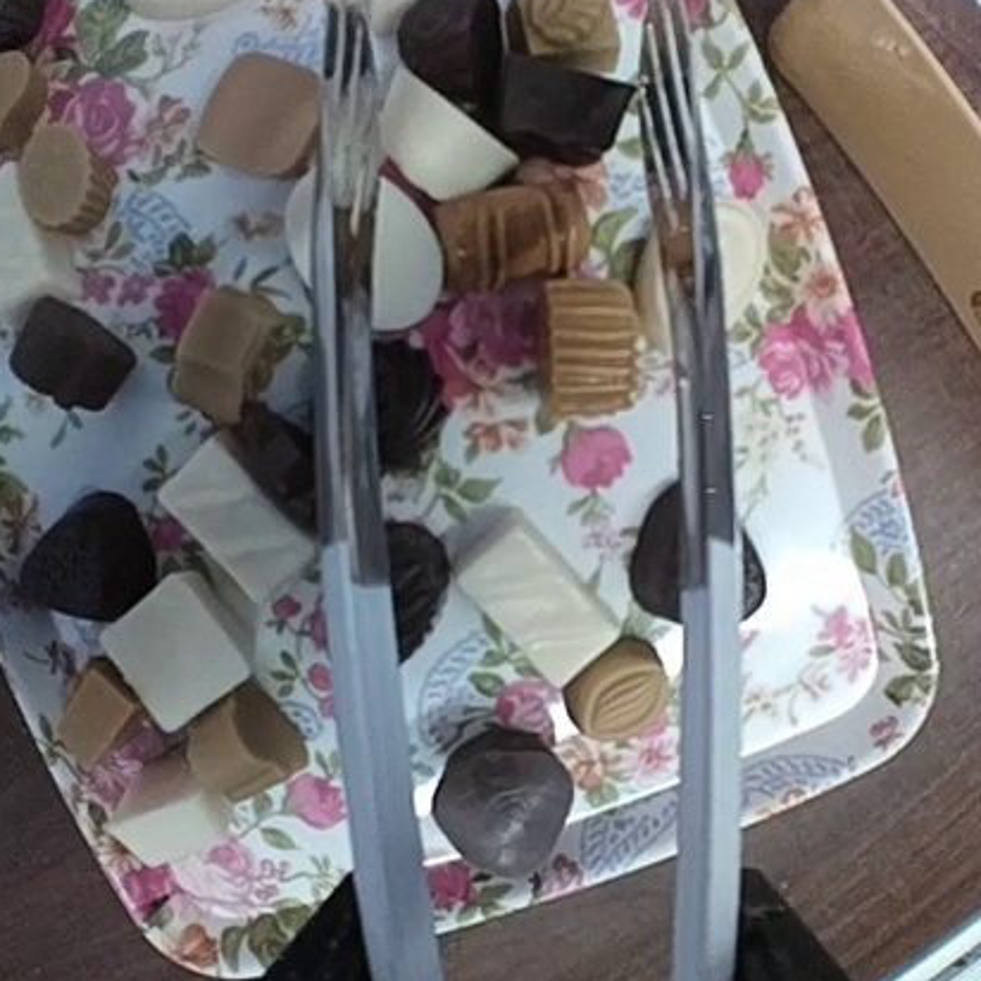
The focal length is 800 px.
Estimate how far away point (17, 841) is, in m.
0.178
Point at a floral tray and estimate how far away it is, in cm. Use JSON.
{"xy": [839, 641], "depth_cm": 19.0}
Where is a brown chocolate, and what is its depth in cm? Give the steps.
Location: (510, 232)
Edges: (443, 251), (587, 220)
Apparent span = √((587 - 443)² + (251 - 220)²) = 147 px
True span ≈ 3.0 cm
Depth = focal length · true span / apparent span = 800 · 3.0 / 147 = 16.3 cm
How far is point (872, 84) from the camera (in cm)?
15.1
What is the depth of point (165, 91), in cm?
16.1
